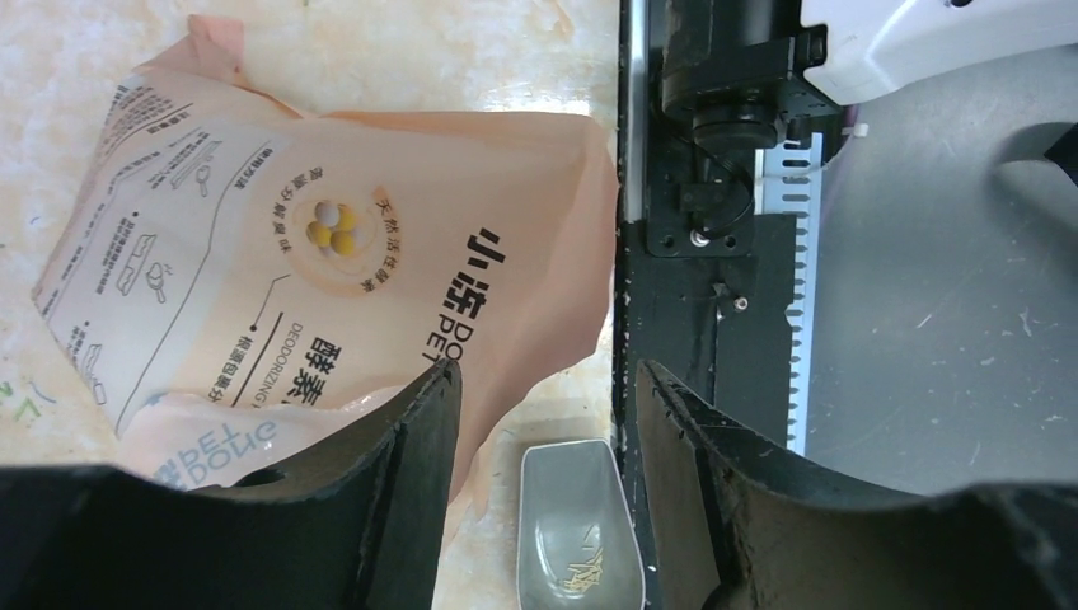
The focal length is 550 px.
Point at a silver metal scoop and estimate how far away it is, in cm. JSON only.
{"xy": [577, 553], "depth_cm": 38.2}
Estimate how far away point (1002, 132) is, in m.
0.362
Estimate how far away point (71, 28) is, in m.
0.318
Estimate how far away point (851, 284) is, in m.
0.369
